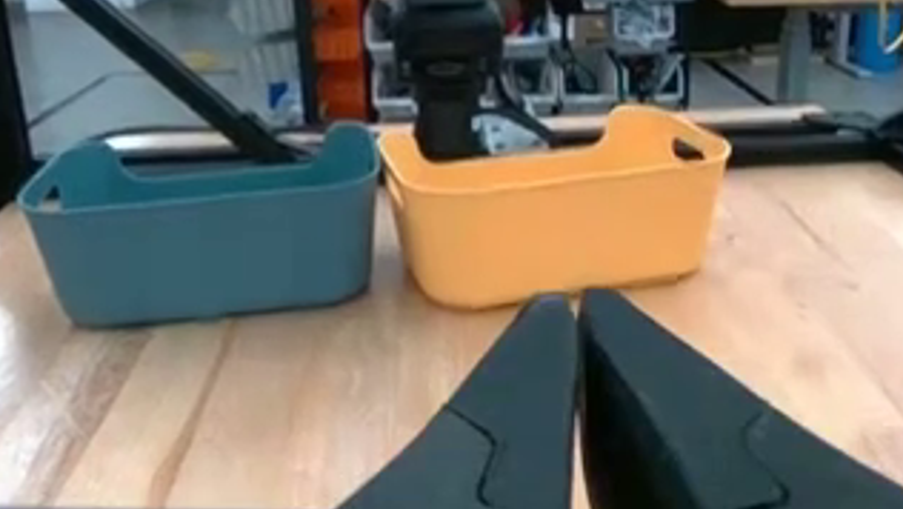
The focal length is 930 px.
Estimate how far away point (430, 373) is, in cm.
47.8
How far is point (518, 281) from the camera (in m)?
0.556
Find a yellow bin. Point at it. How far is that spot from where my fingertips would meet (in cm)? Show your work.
Where the fingertips would meet: at (566, 324), depth ~ 10.9 cm
Yellow bin: at (555, 221), depth ~ 54.2 cm
Ahead = object depth - fingertip depth = 54.2 - 10.9 = 43.3 cm
Right of the fingertips ~ 3.6 cm
Down from the fingertips ~ 1.4 cm
Straight-line distance = sqrt(ahead**2 + right**2 + down**2) = sqrt(43.3**2 + 3.6**2 + 1.4**2) = 43.5 cm
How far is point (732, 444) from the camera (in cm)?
6.8
